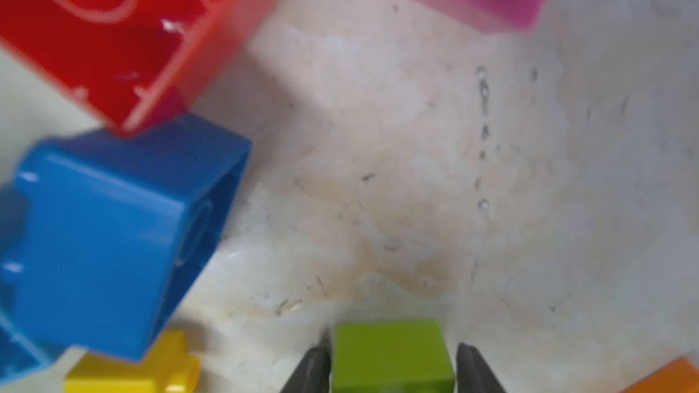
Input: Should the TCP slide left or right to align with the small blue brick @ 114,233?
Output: Left.
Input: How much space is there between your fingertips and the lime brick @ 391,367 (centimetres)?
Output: 1.5 centimetres.
